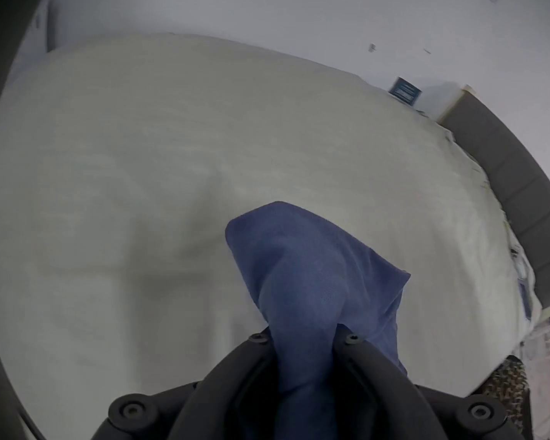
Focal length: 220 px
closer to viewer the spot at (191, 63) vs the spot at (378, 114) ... the spot at (191, 63)
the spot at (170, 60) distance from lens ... 43 centimetres
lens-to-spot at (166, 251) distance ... 21 centimetres
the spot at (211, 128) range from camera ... 32 centimetres
